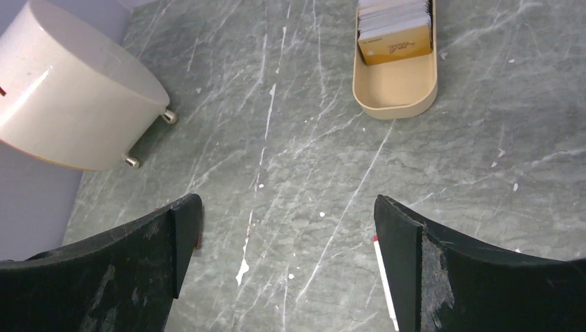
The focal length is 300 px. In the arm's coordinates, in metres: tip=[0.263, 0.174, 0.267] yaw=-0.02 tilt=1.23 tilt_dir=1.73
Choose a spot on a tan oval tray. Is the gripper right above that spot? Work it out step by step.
Tan oval tray: at (395, 84)
Spot straight below the gripper: (386, 238)
Offset right in the image ≈ 0.032 m
Offset up in the image ≈ 0.204 m
Image right, in the arm's axes = (cos(yaw), sin(yaw)) = (cos(-0.02), sin(-0.02)) = (1.000, -0.020)
Image up, in the arm's axes = (-sin(yaw), cos(yaw)) = (0.020, 1.000)
Move = offset right × image right + offset up × image up = 0.032 × (1.000, -0.020) + 0.204 × (0.020, 1.000) = (0.036, 0.203) m
Target = tip + move = (0.263, 0.174) + (0.036, 0.203) = (0.299, 0.377) m
Length of the move = √(0.036² + 0.203²) = 0.206 m
Lined up (within 0.02 m)? 0.206 ≥ 0.02, so no
